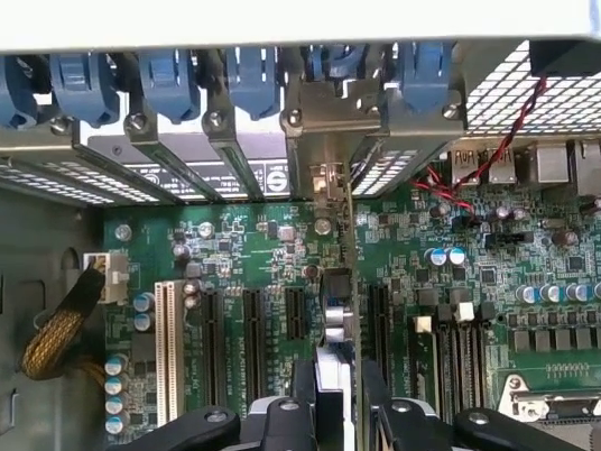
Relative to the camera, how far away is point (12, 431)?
15.8 cm

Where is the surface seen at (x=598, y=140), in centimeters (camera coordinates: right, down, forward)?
(13.4, -3.8, 19.8)

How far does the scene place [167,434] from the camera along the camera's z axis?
0.297 ft

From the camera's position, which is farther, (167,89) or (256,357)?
(256,357)

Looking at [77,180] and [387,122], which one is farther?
[77,180]

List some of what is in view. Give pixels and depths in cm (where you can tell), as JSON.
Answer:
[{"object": "gpu", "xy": [336, 307]}, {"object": "motherboard", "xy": [573, 244], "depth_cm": 22.4}]

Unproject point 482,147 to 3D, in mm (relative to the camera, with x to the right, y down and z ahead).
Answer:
(85, -36, 206)

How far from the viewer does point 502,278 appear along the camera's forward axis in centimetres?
22.1

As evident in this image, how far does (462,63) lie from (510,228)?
13.5 centimetres

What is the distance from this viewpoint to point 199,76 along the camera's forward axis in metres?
0.111

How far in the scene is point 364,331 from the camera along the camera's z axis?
0.708 feet

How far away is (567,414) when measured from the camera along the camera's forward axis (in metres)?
0.213

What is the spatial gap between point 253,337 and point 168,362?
0.137 ft

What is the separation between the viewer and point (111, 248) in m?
0.222

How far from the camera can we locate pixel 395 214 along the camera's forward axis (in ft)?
0.735

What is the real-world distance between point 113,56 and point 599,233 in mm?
235

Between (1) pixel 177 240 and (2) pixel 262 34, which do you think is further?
(1) pixel 177 240

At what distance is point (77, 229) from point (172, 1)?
16.7 cm
